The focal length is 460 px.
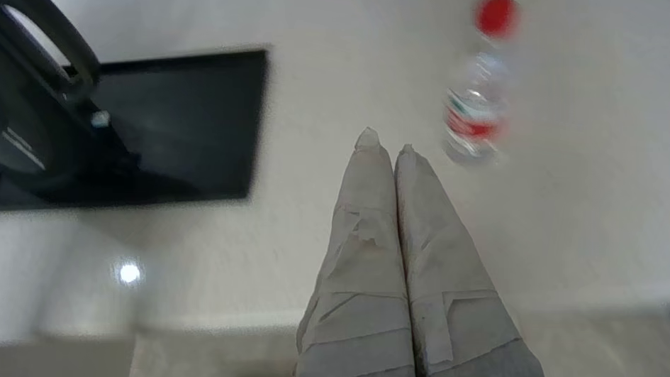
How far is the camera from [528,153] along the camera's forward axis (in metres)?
0.496

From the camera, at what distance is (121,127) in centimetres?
59.5

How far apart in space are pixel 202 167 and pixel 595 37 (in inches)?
20.46

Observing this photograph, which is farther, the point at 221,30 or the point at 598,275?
the point at 221,30

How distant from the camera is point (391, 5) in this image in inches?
25.35

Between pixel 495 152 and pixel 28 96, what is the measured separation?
501 mm

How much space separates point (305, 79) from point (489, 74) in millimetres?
266

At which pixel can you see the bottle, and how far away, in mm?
(476, 108), 415 mm

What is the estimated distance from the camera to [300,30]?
634 mm

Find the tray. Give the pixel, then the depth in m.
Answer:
(180, 130), 0.580 m

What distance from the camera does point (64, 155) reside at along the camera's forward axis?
0.545 m

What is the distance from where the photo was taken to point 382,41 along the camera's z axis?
2.001 ft

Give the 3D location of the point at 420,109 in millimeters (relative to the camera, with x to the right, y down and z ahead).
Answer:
(102, -93, 543)

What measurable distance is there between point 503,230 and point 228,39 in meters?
0.444

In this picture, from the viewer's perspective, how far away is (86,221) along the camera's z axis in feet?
1.701

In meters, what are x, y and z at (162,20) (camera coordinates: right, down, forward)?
(-0.250, -0.242, 0.672)

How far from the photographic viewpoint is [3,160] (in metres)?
0.530
